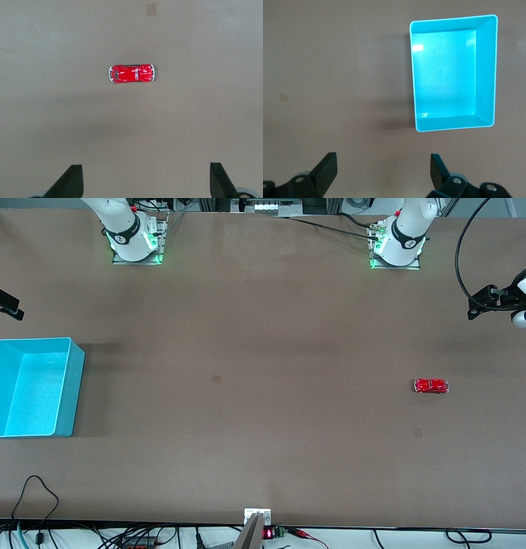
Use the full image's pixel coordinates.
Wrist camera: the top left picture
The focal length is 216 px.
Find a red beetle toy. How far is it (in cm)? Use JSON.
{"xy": [132, 74], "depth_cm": 53.8}
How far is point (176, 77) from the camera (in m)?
0.559
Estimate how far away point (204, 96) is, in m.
0.566
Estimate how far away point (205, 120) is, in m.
0.578
